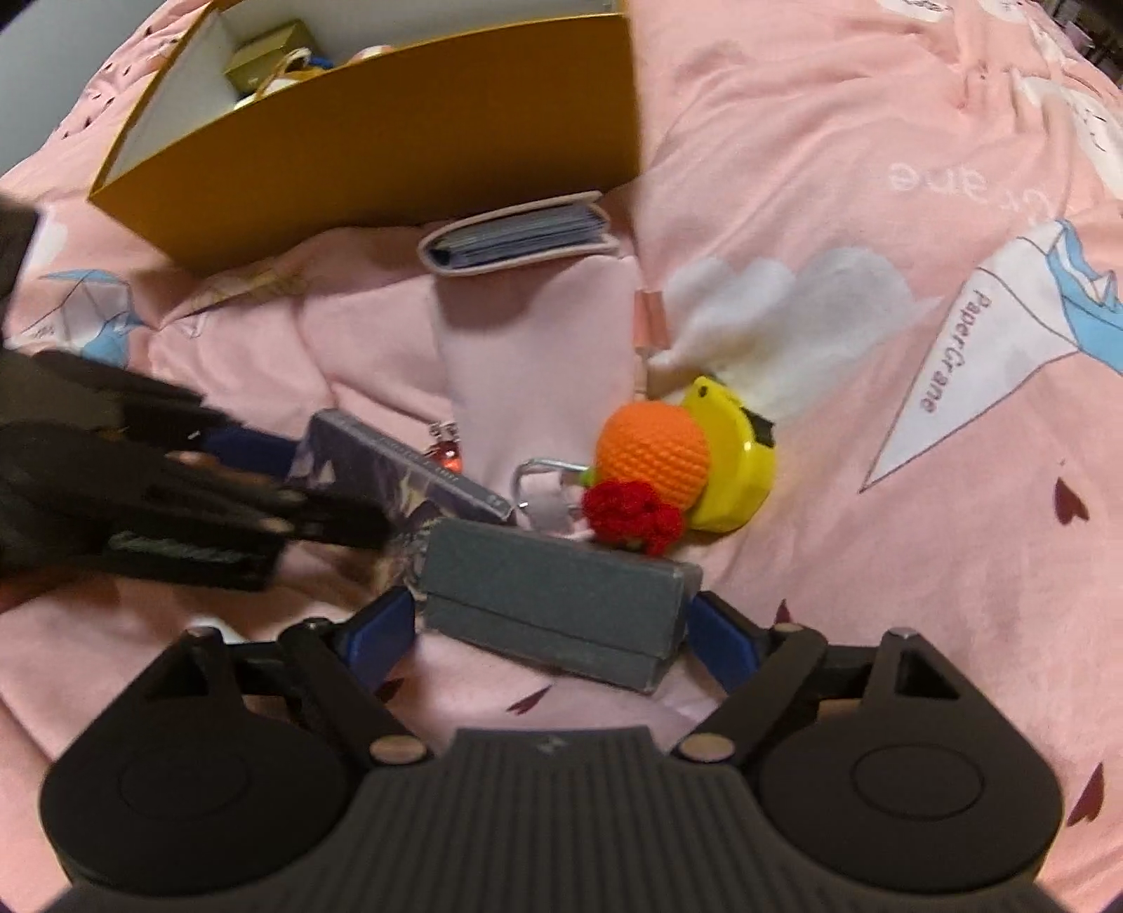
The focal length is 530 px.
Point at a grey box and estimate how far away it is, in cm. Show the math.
Pixel: (554, 605)
Edges: (543, 663), (569, 540)
Size in pixels = √((569 − 543)² + (663 − 540)²) = 126 px
Real size ≈ 3.2 cm
Distance from the camera = focal length × real size / size in pixels = 530 × 3.2 / 126 = 13.5 cm
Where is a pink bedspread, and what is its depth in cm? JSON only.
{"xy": [876, 176], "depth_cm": 15.4}
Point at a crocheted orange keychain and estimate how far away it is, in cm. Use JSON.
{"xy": [648, 450], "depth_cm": 17.0}
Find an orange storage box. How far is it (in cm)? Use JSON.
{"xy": [393, 134], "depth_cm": 18.8}
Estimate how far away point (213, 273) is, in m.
0.274
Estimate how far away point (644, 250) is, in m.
0.204
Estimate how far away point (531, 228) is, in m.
0.174
